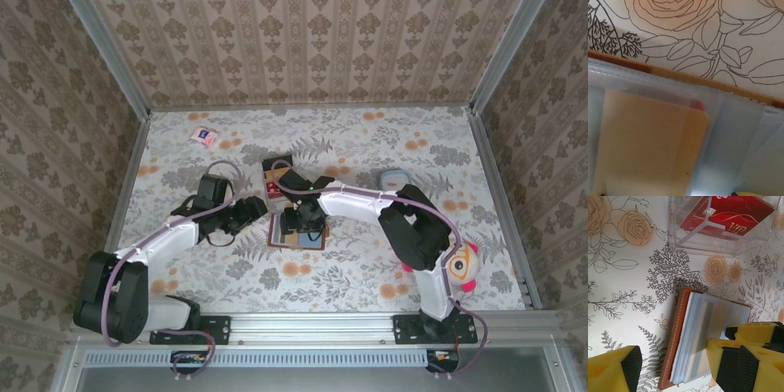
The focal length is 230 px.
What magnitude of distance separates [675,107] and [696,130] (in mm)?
11

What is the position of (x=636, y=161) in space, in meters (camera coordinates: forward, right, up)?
(0.084, -0.018, -0.024)

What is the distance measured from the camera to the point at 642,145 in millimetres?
82

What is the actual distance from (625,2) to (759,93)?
5.8 cm

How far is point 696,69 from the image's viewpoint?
87 millimetres

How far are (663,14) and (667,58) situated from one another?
0.050 feet

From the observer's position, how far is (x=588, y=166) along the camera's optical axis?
3.43 inches

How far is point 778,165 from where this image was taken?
0.269 feet

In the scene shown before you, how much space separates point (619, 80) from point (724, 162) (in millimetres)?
47

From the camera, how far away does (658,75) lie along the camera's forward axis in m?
0.086

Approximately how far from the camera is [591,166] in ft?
0.285

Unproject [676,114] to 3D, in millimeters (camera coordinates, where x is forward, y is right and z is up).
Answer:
(78, -3, -6)

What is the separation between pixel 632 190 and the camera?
0.287 ft

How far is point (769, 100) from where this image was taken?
0.269 feet

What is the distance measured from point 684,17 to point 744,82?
1.21 inches

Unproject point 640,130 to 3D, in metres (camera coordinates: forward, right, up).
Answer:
(0.081, -0.016, -0.012)

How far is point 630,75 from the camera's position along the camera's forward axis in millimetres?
78

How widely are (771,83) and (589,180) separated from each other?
7.8 cm
